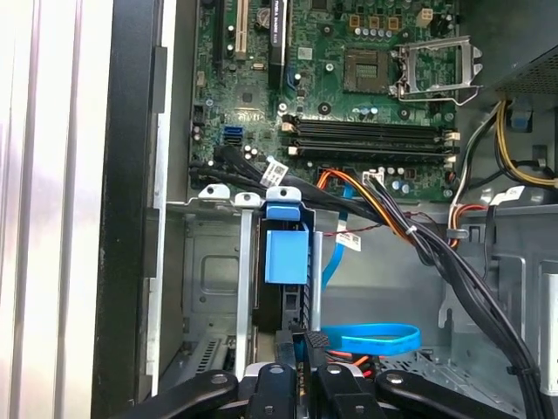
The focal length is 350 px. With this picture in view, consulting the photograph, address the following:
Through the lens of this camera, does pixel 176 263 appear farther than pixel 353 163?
No

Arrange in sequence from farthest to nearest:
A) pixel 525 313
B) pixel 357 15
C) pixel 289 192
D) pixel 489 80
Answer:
pixel 357 15
pixel 489 80
pixel 525 313
pixel 289 192

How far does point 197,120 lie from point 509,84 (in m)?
0.26

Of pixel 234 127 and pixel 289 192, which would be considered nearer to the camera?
pixel 289 192

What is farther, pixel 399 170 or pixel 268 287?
pixel 399 170

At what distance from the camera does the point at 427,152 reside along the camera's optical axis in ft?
1.02

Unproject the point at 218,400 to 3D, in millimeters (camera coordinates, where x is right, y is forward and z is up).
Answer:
(-17, 100, -54)

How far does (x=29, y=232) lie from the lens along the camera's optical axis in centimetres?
31.9

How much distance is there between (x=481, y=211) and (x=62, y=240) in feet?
1.20

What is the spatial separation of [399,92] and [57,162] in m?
0.33

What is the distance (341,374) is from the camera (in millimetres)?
112

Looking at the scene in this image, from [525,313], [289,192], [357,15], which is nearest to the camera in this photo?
[289,192]

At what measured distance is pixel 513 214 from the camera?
0.24 m

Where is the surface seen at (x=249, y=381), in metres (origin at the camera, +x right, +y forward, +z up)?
(-0.009, 0.111, -0.054)

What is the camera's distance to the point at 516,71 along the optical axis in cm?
25.9

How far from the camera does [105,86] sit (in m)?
0.33

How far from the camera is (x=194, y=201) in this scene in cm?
17.8

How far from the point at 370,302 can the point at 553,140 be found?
9.51 inches

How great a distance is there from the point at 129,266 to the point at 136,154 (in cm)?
5.0

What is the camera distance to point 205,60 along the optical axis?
0.31m

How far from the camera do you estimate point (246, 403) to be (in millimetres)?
102

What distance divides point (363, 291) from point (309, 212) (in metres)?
0.18

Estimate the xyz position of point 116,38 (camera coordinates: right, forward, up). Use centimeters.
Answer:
(-7.3, 15.5, 8.0)
